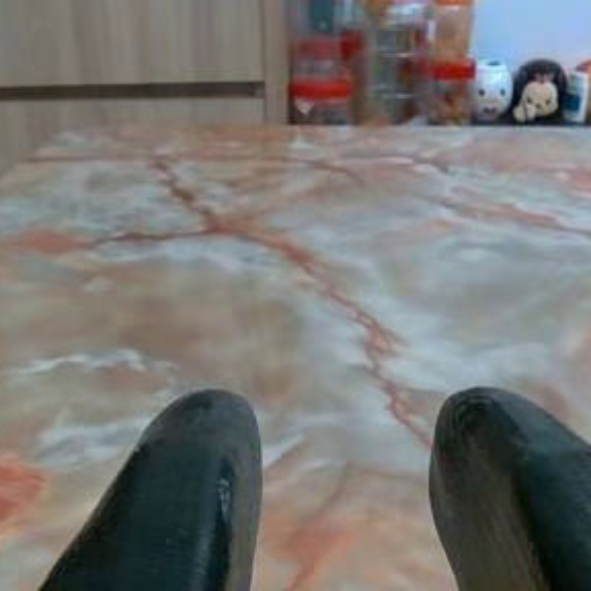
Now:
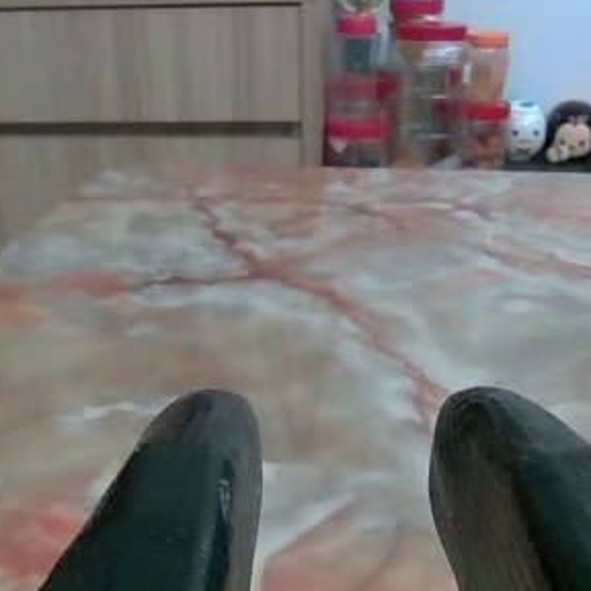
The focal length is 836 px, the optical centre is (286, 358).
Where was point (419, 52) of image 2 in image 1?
[383, 10]
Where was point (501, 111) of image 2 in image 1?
[467, 70]
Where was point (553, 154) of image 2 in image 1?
[519, 113]
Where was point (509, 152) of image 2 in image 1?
[476, 112]
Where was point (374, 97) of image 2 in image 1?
[339, 57]
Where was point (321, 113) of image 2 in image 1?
[285, 74]
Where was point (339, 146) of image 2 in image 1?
[304, 107]
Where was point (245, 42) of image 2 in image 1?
[205, 0]
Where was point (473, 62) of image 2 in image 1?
[437, 20]
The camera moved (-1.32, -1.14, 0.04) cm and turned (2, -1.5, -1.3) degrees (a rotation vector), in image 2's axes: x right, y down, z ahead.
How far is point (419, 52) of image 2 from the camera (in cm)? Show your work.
In image 1: (383, 10)
Lens distortion: small
Corrected for the turn = (383, 10) rotated by (-2, 1.5, 1.3) degrees = (411, 45)
Disparity in x = 411 - 419 = -8 px, too small to triangulate
Depth ≈ 139.6 cm
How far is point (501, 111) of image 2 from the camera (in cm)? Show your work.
In image 1: (467, 70)
Lens distortion: small
Corrected for the turn = (467, 70) rotated by (-2, 1.5, 1.3) degrees = (494, 105)
Disparity in x = 494 - 501 = -7 px, too small to triangulate
Depth ≈ 150.4 cm
